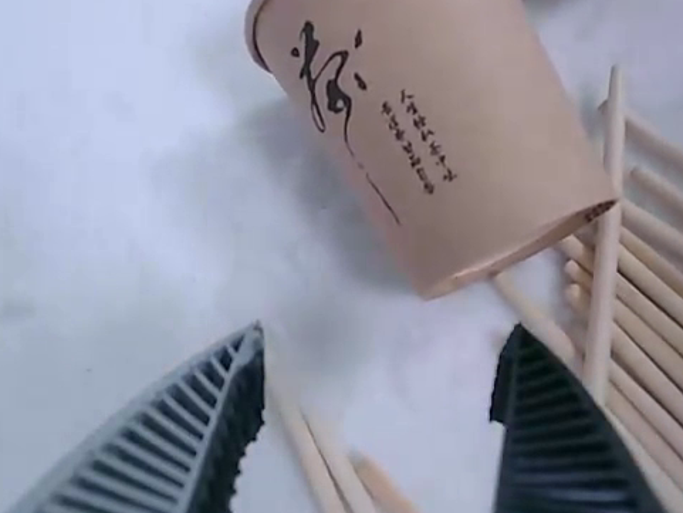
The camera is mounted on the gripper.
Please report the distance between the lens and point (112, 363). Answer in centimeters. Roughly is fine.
Its depth is about 17 cm.

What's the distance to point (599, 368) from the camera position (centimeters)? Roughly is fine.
Close to 16 cm.

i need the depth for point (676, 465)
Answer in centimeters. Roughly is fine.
Approximately 15 cm.

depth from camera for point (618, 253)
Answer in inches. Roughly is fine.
It's 7 in away.

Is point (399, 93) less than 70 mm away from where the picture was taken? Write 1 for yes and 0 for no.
0

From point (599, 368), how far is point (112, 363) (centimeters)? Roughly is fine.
Straight line: 12 cm.

